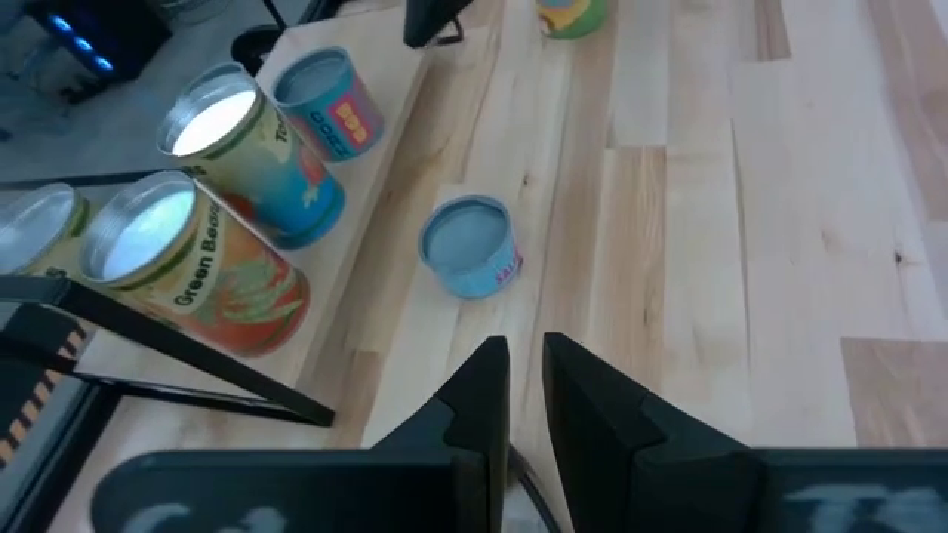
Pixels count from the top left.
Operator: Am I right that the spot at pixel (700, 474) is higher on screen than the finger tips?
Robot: No.
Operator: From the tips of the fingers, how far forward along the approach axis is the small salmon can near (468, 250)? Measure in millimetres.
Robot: About 215 millimetres, forward only.
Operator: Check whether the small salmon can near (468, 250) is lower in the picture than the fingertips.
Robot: No.
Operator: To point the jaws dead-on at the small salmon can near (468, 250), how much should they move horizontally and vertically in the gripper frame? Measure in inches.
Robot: Go 0.7 inches left and 1.7 inches down.
